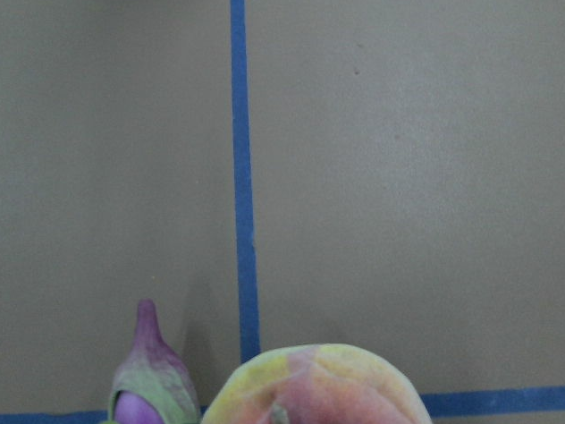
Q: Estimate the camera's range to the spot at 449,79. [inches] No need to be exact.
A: 10 in
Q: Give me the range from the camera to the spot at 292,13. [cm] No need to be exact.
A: 28 cm
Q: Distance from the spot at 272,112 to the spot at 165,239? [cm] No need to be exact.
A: 10 cm
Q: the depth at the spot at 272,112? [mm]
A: 256 mm
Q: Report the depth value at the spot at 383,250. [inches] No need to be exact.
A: 9 in
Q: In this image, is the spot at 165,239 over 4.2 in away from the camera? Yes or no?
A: Yes
